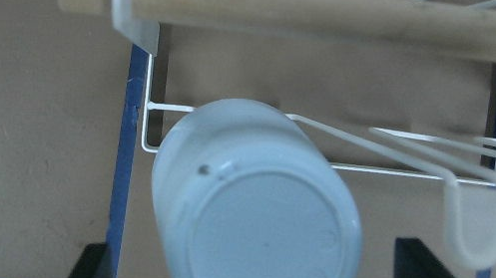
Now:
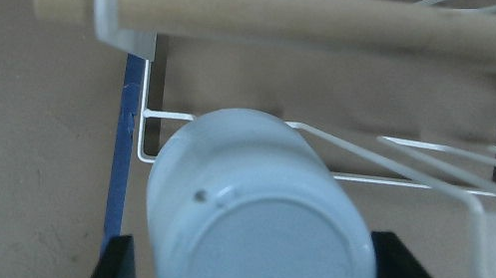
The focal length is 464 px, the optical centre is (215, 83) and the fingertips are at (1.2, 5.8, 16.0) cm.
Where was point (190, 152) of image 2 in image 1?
[193, 135]
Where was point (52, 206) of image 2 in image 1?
[60, 195]
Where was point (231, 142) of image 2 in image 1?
[230, 126]
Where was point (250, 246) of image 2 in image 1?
[248, 214]
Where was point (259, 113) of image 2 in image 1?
[257, 102]
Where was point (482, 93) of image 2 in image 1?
[469, 87]
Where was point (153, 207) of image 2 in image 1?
[159, 187]
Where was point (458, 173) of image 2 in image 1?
[446, 159]
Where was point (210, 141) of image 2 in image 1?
[211, 125]
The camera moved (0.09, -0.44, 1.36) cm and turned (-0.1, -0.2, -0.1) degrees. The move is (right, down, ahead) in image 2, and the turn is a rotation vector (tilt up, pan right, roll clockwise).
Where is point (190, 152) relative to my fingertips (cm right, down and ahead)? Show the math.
Match in image 1: (193, 135)
Lens distortion: small
Corrected for the turn = (193, 135) rotated by (0.1, 0.2, 0.1) degrees = (195, 134)
Disparity in y = 134 - 152 = -18 px
Pixels from centre = 134 - 83 = 51 px
Depth = (focal length * move down - pixels from centre * move ahead) / disparity = (464 * (-0.44) - 51 * 1.36) / (-18) = (-204.16 - 69.36) / (-18) = -273.52 / (-18) = 15.2 cm
Right of the camera = (x - centre x) * depth / focal length = (190 - 215) * 15.2 / 464 = -0.8 cm
Down from the camera = (y - centre y) * depth / focal length = (152 - 83) * 15.2 / 464 = 2.3 cm
Offset = (right, down, depth) - fingertips = (-0.8, 2.3, 15.2) - (1.2, 5.8, 16.0) = (-2.0, -3.5, -0.8) cm
If I closed now, would that point be between the fingertips? no
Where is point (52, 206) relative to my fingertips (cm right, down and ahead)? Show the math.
Match in image 1: (60, 195)
Lens distortion: small, but there's too little parallax to triangulate reliably
Estimated depth ~ 26.8 cm
Right of the camera = (x - centre x) * depth / focal length = (52 - 215) * 26.8 / 464 = -9.4 cm
Down from the camera = (y - centre y) * depth / focal length = (206 - 83) * 26.8 / 464 = 7.1 cm
Offset = (right, down, depth) - fingertips = (-9.4, 7.1, 26.8) - (1.2, 5.8, 16.0) = (-10.6, 1.3, 10.8) cm
If I closed now, would that point be between the fingertips? no
